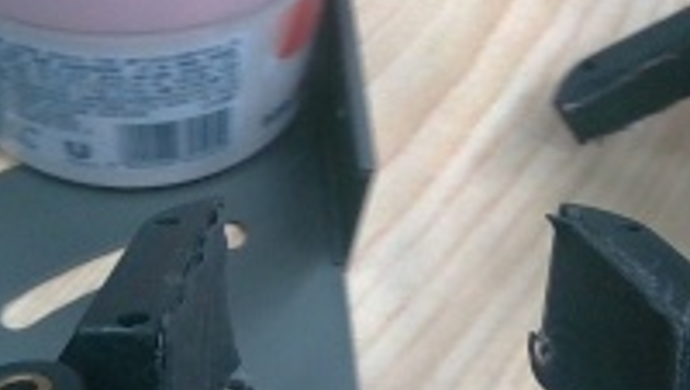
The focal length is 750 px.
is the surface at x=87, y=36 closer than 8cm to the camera no
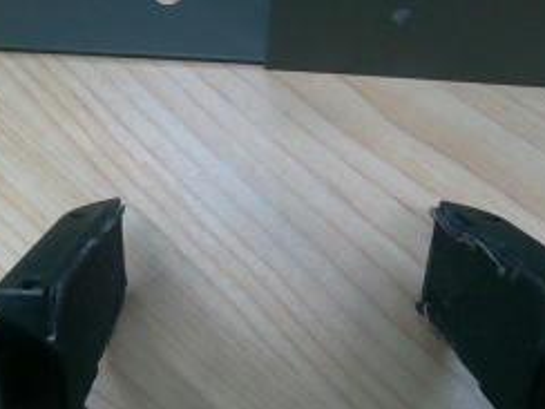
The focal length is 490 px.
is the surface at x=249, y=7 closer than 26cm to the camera yes
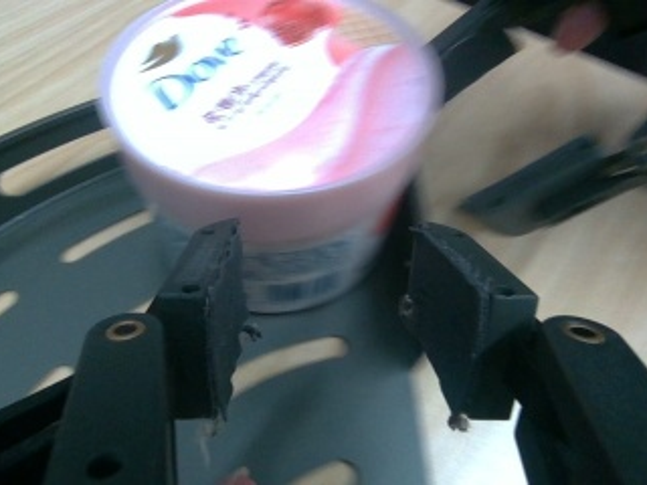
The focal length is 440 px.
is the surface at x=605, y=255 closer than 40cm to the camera yes
